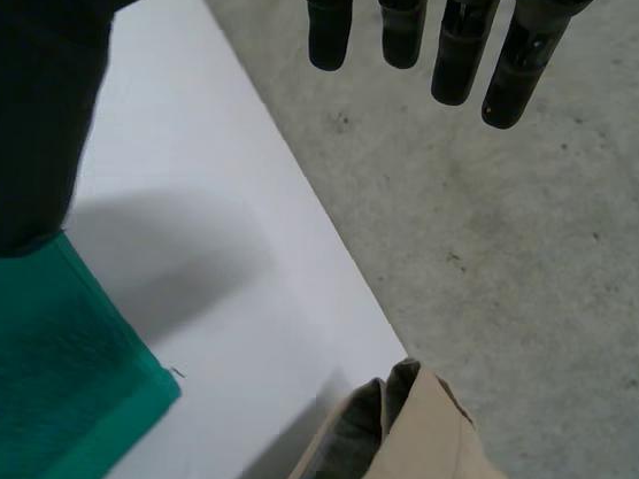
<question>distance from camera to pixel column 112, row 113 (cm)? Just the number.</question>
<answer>29</answer>
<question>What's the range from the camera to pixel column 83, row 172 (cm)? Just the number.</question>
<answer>25</answer>
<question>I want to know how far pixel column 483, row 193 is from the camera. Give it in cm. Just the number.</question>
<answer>50</answer>
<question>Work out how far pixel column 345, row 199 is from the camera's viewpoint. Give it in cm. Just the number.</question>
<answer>55</answer>
